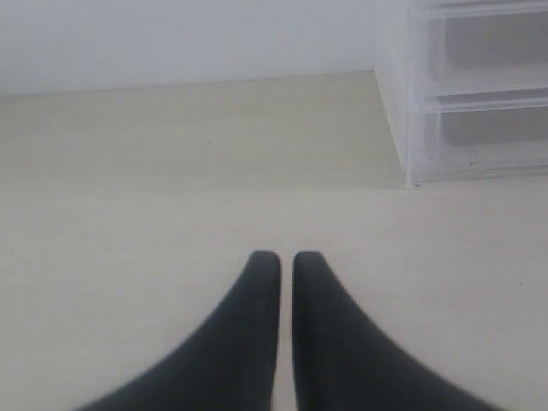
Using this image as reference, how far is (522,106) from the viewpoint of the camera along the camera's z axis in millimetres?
420

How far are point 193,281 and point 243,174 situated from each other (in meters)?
0.137

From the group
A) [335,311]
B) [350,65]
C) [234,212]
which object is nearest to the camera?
[335,311]

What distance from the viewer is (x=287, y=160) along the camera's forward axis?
52.1 centimetres

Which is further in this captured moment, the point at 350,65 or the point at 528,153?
the point at 350,65

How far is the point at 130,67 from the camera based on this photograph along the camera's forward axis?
0.674m

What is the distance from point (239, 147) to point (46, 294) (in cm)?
22.3

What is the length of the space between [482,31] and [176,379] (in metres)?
0.383

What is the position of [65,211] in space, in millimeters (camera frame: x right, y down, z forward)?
(-179, 4, 489)

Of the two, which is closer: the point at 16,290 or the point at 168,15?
the point at 16,290

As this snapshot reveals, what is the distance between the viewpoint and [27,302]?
1.320 feet

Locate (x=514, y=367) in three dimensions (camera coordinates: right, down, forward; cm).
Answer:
(13.3, 8.9, 31.5)

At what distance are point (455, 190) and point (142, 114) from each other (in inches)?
14.19

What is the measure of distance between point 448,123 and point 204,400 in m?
0.406

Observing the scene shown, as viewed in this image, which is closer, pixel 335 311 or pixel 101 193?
pixel 335 311

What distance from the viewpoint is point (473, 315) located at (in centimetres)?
34.7

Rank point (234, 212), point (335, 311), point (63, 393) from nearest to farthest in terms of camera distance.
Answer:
1. point (335, 311)
2. point (63, 393)
3. point (234, 212)

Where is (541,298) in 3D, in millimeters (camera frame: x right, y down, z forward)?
(168, 58, 352)

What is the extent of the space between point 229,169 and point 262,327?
44.0 centimetres

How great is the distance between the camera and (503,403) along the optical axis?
298 millimetres

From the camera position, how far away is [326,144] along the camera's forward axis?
21.11 inches

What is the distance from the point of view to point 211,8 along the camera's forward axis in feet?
2.047

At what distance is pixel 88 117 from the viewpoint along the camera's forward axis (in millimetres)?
642
